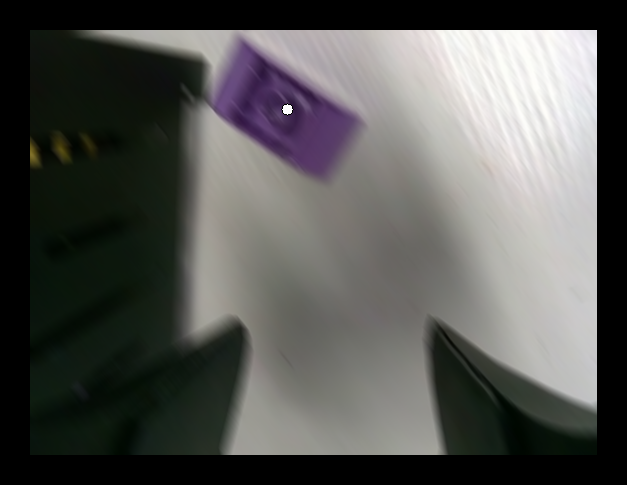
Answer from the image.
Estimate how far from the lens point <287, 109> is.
182 millimeters
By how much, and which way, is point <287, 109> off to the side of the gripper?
23 millimeters to the left
